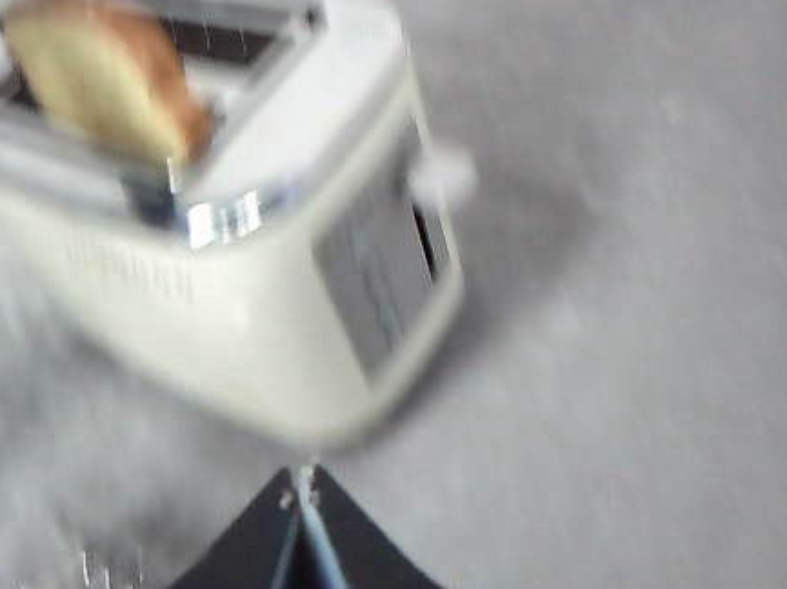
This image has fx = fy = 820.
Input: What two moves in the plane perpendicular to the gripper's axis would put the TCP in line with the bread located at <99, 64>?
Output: left 3 inches / up 2 inches
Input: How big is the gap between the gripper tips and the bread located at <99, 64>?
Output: 11 inches
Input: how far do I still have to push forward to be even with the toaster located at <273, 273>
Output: 8 inches
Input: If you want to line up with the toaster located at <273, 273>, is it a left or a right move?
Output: left
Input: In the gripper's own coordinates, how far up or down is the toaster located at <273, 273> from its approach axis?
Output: down 1 inch
